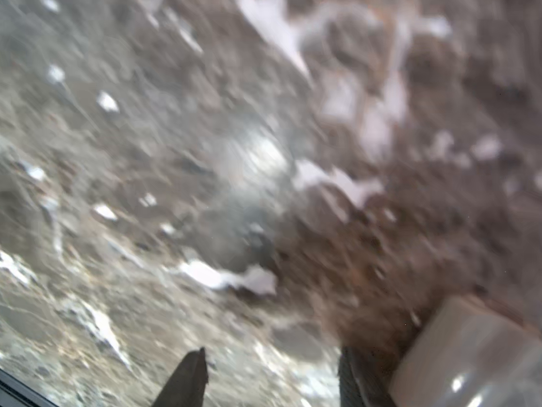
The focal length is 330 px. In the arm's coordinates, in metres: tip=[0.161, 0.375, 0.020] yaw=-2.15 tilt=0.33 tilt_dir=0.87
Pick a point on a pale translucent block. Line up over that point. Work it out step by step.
Pale translucent block: pixel (464, 364)
Where the gripper would land: (276, 344)
Gap right in the image ≈ 0.049 m
Gap up in the image ≈ 0.016 m (measured parallel to the ground, though from here the point appears below the landing spot)
Image right, in the arm's axes = (cos(yaw), sin(yaw)) = (cos(-2.15), sin(-2.15)) = (-0.547, -0.837)
Image up, in the arm's axes = (-sin(yaw), cos(yaw)) = (0.837, -0.547)
Move = gap right × image right + gap up × image up = 0.049 × (-0.547, -0.837) + 0.016 × (0.837, -0.547) = (-0.013, -0.050) m
New position = tip + move = (0.161, 0.375) + (-0.013, -0.050) = (0.148, 0.325) m
Distance to move = √((-0.013)² + (-0.050)²) = 0.052 m
Lined up before the move (within 0.02 m)? 0.052 ≥ 0.02, so no
